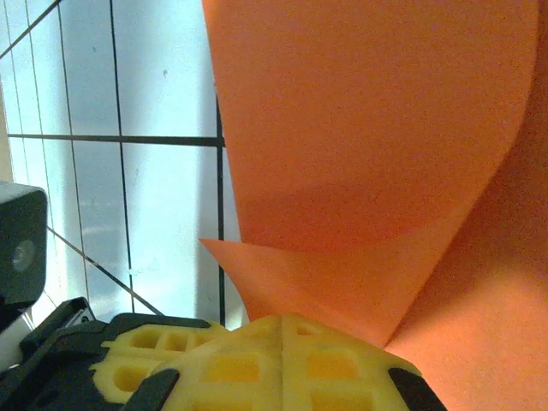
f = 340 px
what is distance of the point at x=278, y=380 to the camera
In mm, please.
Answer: 60
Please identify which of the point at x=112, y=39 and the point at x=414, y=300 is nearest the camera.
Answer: point at x=414, y=300
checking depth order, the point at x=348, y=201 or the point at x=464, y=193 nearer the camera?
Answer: point at x=464, y=193
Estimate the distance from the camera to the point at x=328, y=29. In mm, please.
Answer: 93
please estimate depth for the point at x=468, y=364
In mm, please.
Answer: 79
